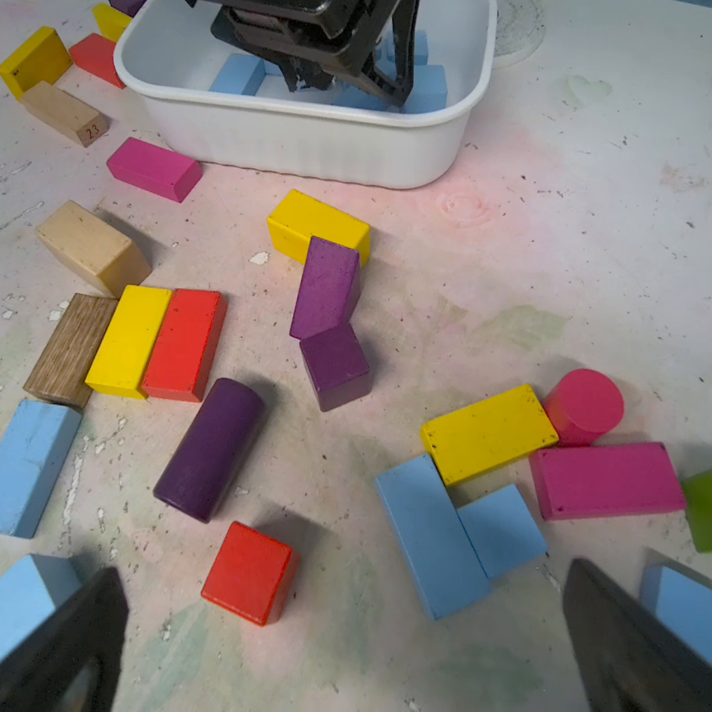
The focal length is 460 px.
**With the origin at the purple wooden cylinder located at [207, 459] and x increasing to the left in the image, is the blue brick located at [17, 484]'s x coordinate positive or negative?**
positive

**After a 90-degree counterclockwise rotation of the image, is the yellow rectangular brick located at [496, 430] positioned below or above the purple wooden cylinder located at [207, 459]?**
above

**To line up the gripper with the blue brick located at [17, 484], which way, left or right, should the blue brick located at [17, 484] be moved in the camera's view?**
right

